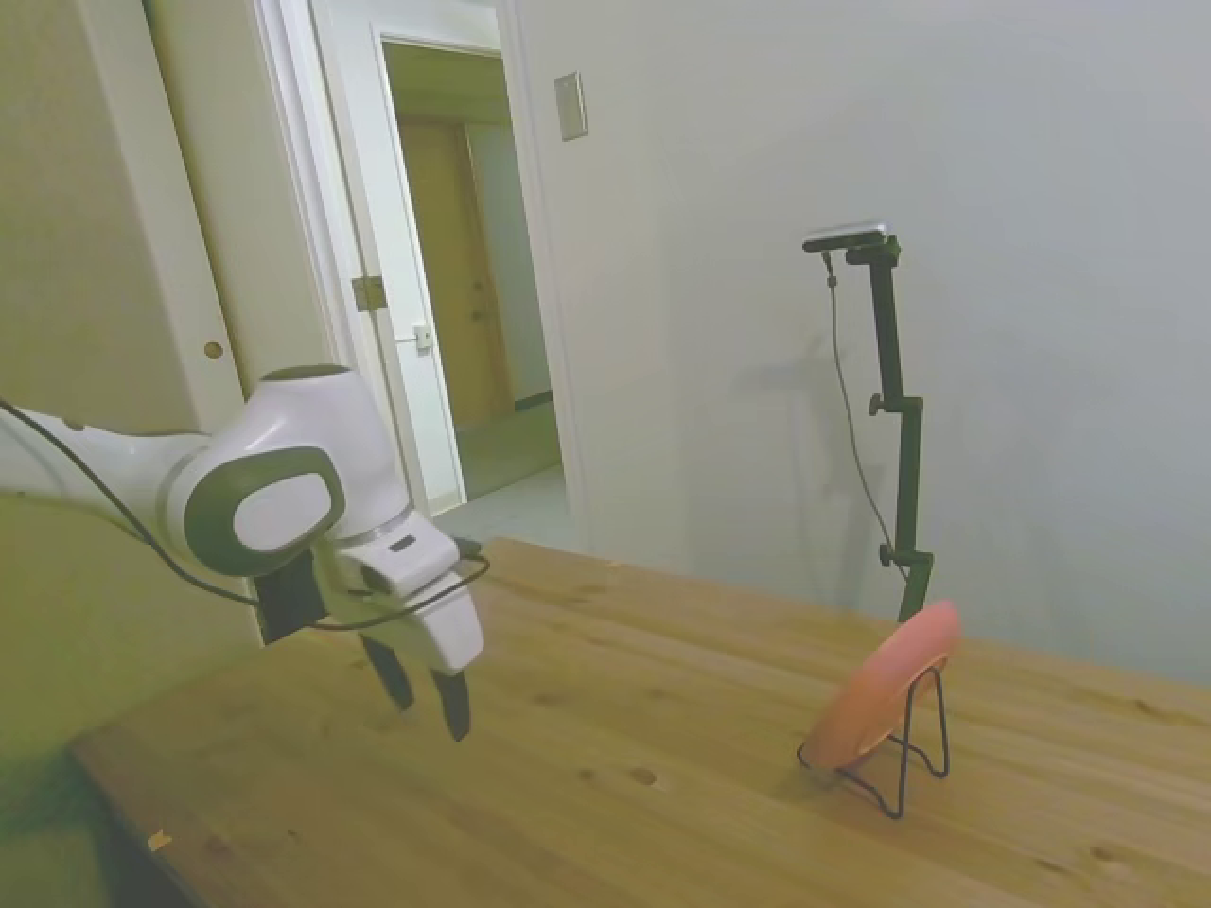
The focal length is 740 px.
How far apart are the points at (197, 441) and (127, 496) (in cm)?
6.6
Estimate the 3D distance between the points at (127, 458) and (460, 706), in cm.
32.8
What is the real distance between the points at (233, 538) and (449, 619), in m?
0.167
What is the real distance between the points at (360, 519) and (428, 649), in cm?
11.8
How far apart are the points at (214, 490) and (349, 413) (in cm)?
10.9
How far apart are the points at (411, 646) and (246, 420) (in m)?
0.223
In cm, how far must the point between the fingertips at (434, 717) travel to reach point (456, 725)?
5.4
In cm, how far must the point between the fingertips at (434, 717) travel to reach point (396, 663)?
6.2
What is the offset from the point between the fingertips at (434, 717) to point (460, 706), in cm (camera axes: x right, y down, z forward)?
3.4, -2.6, -4.6
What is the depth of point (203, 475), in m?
0.480
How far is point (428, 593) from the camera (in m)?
0.566
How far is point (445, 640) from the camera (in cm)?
56.5
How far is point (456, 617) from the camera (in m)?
0.573
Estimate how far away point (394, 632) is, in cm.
62.0
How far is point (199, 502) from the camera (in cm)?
47.5
